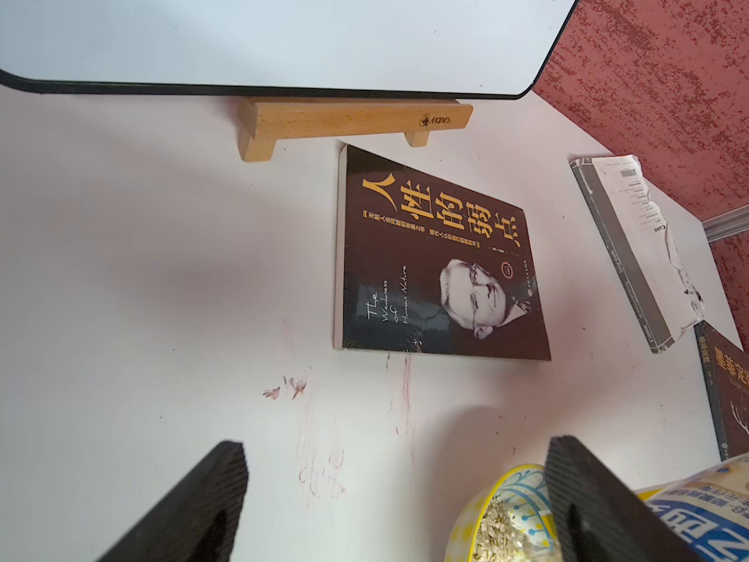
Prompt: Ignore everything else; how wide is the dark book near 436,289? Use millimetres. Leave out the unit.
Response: 144

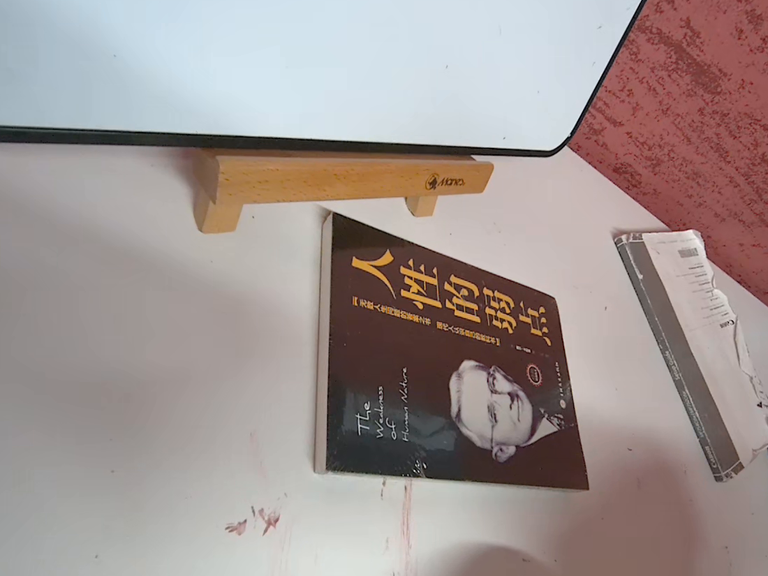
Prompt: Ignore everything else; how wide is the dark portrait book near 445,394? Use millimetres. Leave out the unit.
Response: 144

